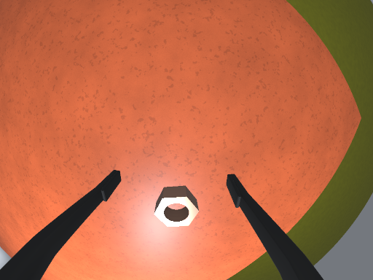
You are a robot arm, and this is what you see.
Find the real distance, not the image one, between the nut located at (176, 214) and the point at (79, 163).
The distance is about 12.2 cm.

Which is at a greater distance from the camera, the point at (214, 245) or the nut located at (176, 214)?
The point at (214, 245).

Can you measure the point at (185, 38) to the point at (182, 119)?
My estimate is 7.5 cm.

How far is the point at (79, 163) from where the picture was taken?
Its depth is about 14.6 cm.

